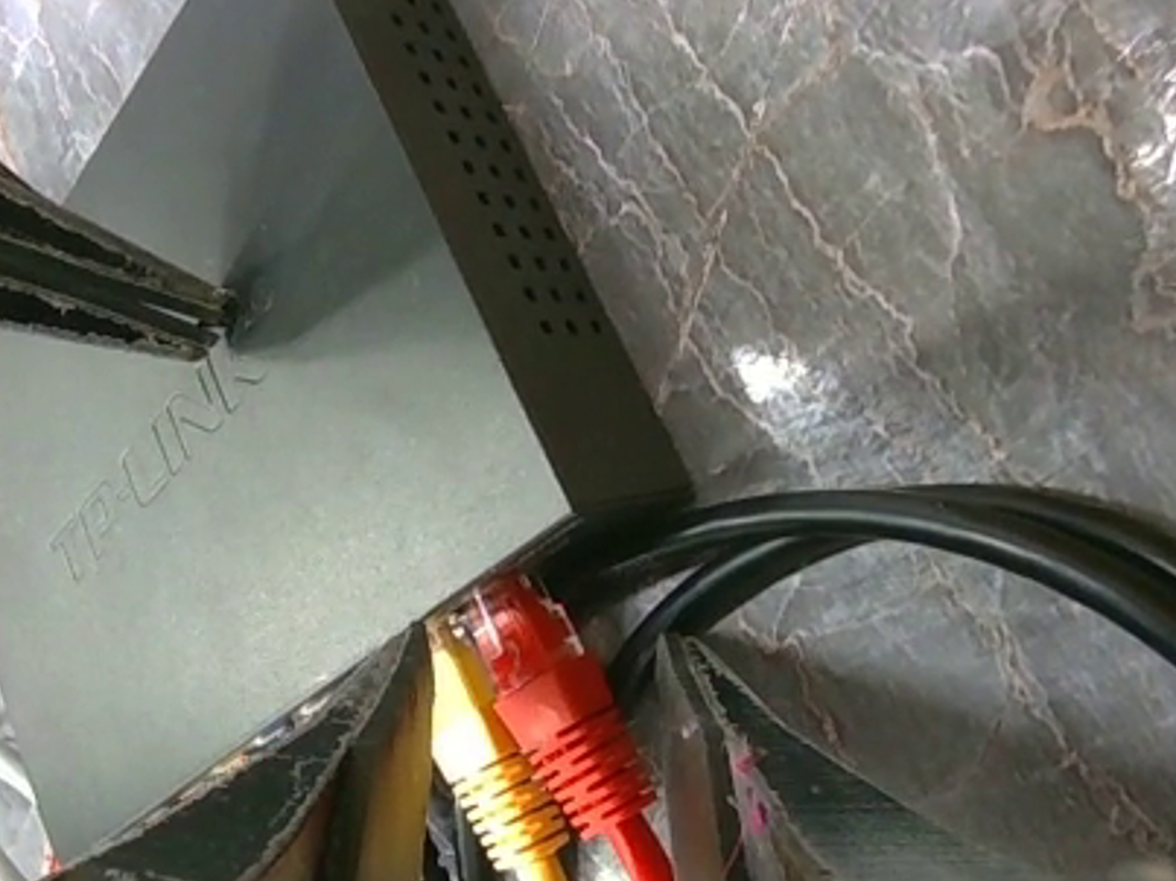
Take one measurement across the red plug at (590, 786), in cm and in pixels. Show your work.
True span ≈ 1.2 cm
Opposite edges: (561, 807), (636, 756)
Span in the image = √((636 - 561)² + (807 - 756)²) = 91 px
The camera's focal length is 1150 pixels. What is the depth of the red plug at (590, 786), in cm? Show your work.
Distance = focal length × true span / span in the image = 1150 × 1.2 / 91 = 15.2 cm
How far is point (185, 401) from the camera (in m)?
0.180
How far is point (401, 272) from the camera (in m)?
0.145
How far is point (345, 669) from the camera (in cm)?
16.1
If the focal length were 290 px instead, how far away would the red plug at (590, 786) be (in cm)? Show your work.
Distance = focal length × true span / span in the image = 290 × 1.2 / 91 = 3.8 cm
